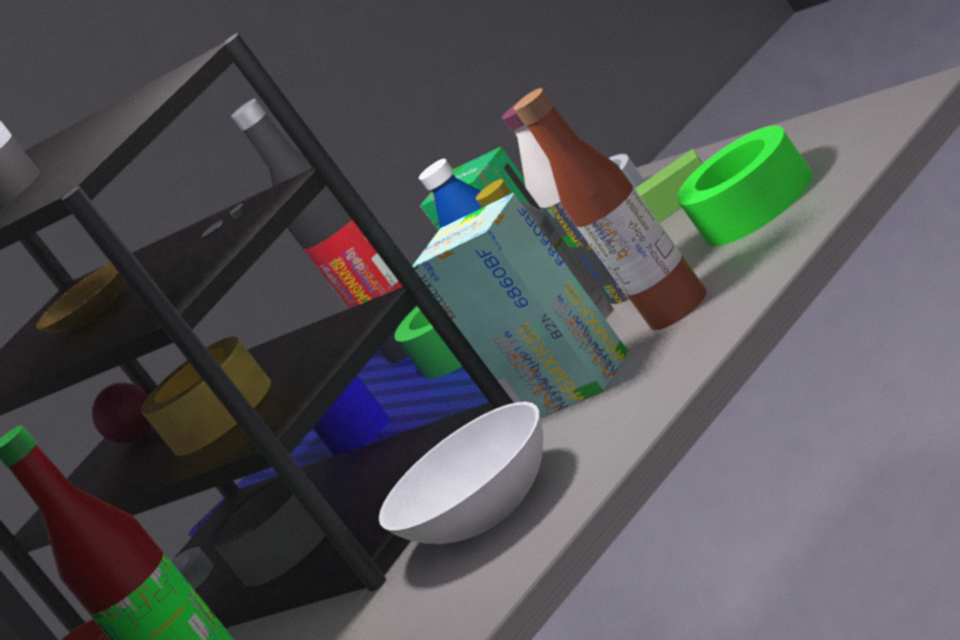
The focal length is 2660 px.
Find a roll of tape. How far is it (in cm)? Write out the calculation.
Position in the image: (744, 186)
Opposite edges: (693, 222), (796, 150)
Span in pixels = sqrt((796 - 693)^2 + (222 - 150)^2) = 126 px
True span ≈ 11.3 cm
Depth = focal length * true span / span in pixels = 2660 * 11.3 / 126 = 238.6 cm
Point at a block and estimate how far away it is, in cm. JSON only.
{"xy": [668, 185], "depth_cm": 255.8}
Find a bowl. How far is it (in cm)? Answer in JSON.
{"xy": [83, 301], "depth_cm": 240.2}
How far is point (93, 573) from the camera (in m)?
2.076
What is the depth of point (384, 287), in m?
2.691
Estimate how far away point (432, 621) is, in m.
2.076
